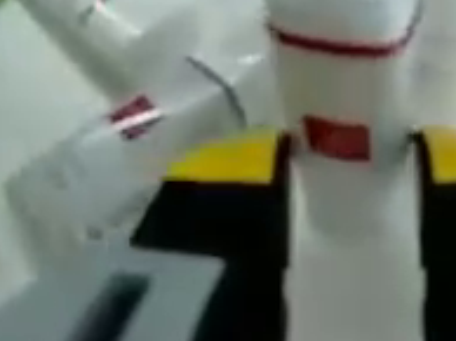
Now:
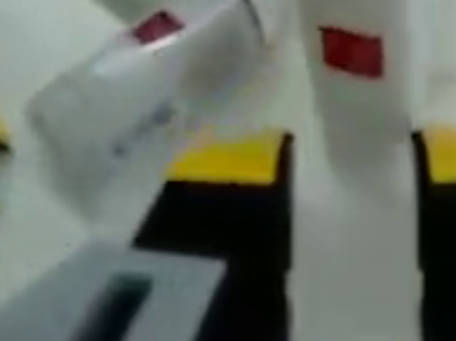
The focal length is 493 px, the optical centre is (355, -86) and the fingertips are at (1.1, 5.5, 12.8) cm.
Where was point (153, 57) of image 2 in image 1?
[131, 145]
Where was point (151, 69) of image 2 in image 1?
[128, 157]
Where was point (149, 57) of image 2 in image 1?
[126, 145]
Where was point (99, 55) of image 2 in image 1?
[78, 137]
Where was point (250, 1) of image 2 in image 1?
[232, 91]
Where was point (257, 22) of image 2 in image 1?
[239, 111]
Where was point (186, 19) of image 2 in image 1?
[166, 108]
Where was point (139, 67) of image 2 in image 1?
[116, 154]
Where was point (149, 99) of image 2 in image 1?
[126, 186]
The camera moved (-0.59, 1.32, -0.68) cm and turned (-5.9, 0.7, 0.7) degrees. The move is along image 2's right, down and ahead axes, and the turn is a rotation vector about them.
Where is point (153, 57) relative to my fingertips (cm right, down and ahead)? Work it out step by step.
In image 1: (131, 145)
Lens distortion: too large to triangulate
Estimated depth ≈ 13.6 cm
Right of the camera ≈ -6.1 cm
Down from the camera ≈ 4.3 cm
Offset = (right, down, depth) − fingertips = (-6.1, 4.3, 13.6) − (1.1, 5.5, 12.8) = (-7.2, -1.2, 0.8) cm
Would the fingertips close on that exact spot? no
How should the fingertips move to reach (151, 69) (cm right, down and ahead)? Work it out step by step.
In image 1: (128, 157)
Lens distortion: too large to triangulate
Estimated depth ≈ 13.5 cm
Right of the camera ≈ -6.2 cm
Down from the camera ≈ 4.7 cm
Offset = (right, down, depth) − fingertips = (-6.2, 4.7, 13.5) − (1.1, 5.5, 12.8) = (-7.3, -0.8, 0.7) cm
Would the fingertips close on that exact spot? no
